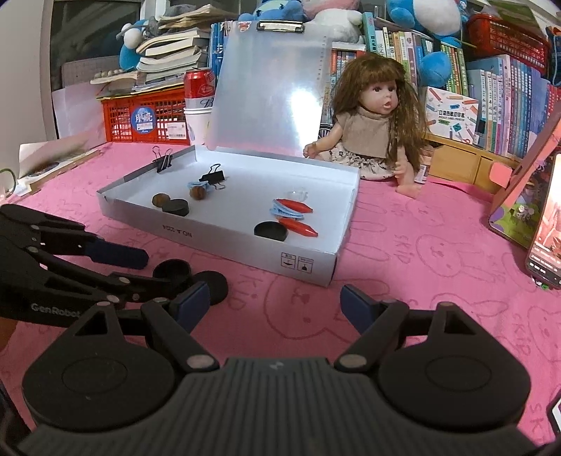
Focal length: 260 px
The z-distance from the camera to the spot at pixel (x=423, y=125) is 15 inches.
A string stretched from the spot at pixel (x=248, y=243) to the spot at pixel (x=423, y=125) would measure 15 inches.
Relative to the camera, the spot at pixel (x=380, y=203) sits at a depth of 14 inches.
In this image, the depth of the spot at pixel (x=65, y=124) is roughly 21 inches.
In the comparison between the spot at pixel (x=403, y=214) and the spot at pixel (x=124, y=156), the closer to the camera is the spot at pixel (x=403, y=214).
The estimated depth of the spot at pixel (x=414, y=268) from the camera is 9 inches.
